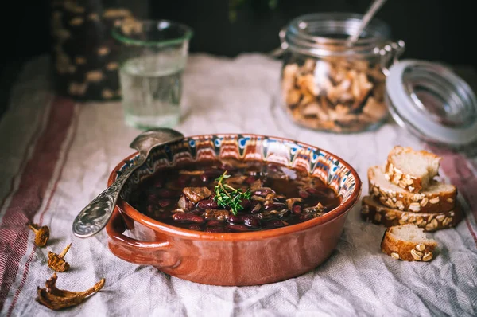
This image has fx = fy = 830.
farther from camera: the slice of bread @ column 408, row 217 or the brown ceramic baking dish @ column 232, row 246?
the slice of bread
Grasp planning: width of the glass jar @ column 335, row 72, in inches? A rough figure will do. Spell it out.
four inches
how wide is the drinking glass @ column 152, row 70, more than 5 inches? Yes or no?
no
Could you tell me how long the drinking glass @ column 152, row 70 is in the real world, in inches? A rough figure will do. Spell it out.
four inches
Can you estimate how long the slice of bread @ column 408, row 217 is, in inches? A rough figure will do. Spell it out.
three inches
